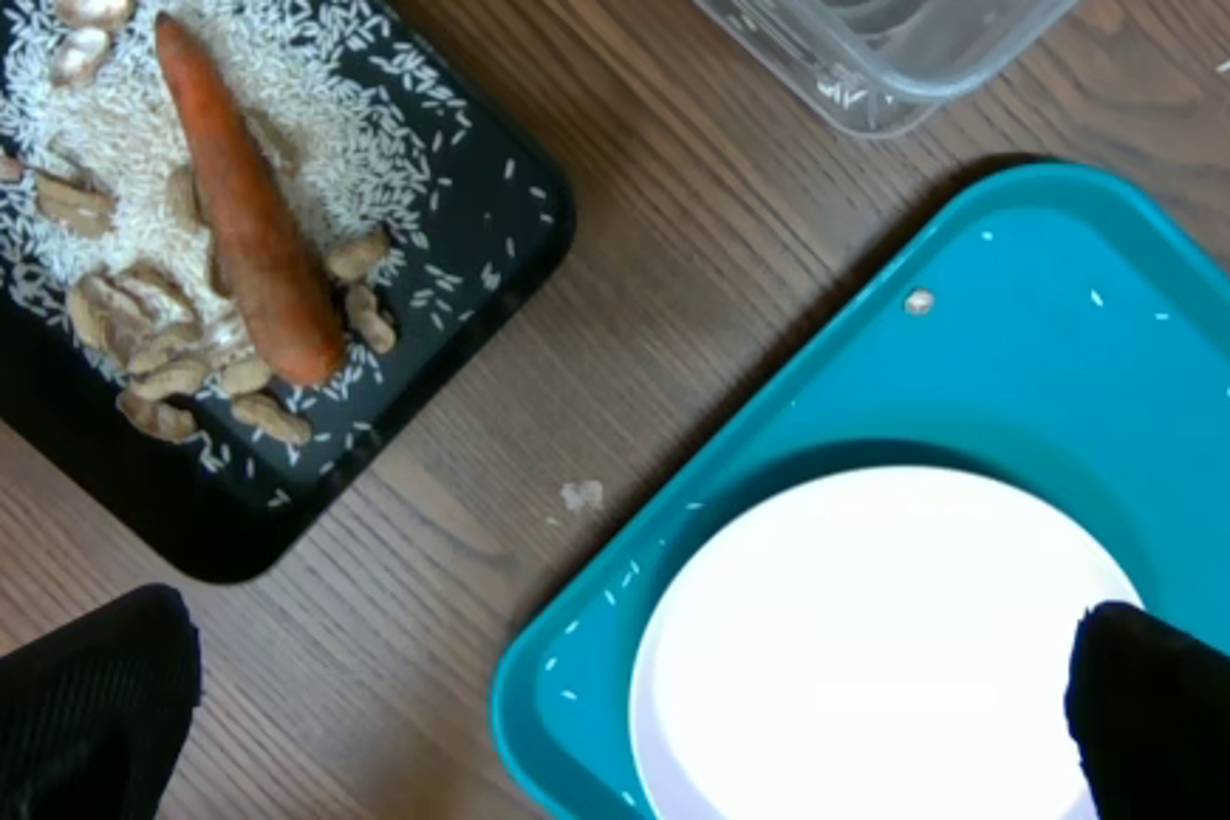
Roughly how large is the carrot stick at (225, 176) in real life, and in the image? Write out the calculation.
Physical size ≈ 12.9 cm
Opposite edges: (155, 29), (322, 379)
Size in pixels = √((322 - 155)² + (379 - 29)²) = 388 px
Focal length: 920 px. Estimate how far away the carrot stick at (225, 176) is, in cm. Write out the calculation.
Depth = focal length · physical size / size in pixels = 920 · 12.9 / 388 = 30.6 cm
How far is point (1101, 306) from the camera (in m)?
0.313
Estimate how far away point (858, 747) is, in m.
0.341
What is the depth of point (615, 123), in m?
0.313
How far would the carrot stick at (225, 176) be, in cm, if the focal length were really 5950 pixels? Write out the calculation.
Depth = focal length · physical size / size in pixels = 5950 · 12.9 / 388 = 197.8 cm
